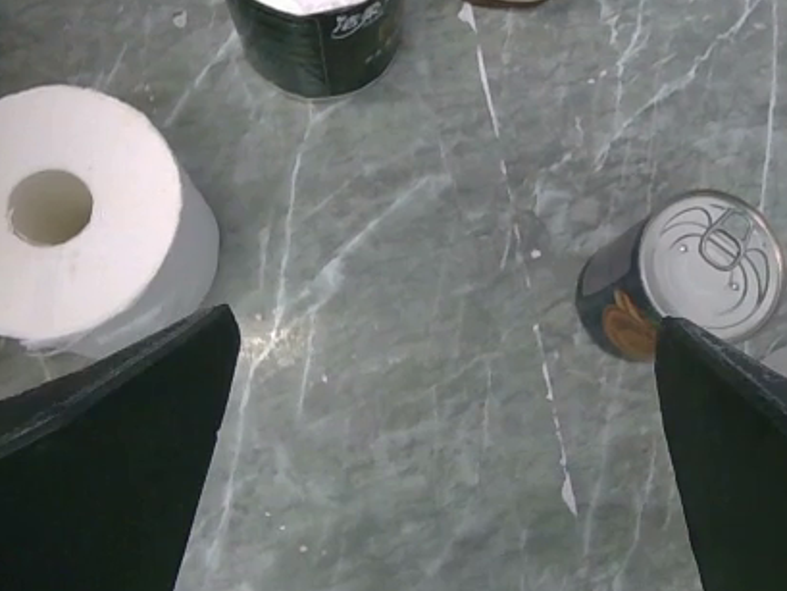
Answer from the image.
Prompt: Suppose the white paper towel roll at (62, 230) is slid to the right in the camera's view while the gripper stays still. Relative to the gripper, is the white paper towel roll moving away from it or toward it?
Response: toward it

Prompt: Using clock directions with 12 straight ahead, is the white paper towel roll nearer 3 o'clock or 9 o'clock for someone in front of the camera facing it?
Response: 3 o'clock

